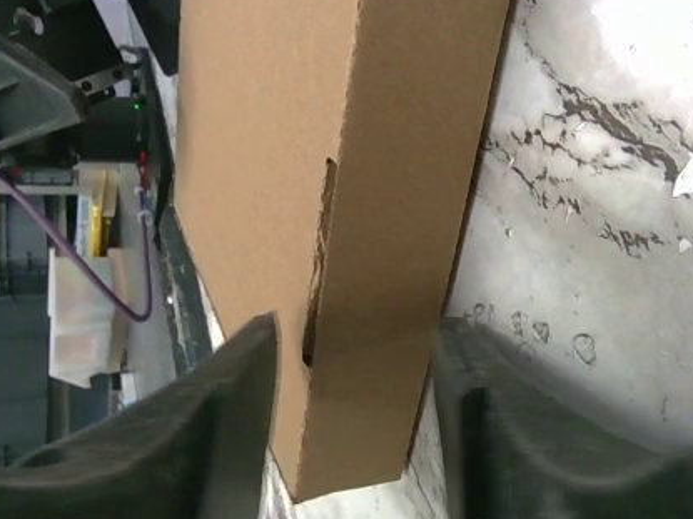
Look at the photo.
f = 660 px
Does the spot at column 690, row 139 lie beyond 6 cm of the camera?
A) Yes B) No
A
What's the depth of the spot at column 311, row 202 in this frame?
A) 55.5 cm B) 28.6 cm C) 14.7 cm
C
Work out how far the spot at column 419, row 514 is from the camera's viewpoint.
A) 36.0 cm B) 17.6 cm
B
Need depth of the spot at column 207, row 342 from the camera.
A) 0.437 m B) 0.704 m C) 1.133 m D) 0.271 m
A
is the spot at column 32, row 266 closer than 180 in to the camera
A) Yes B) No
A
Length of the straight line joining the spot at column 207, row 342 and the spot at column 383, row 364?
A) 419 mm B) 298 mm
B
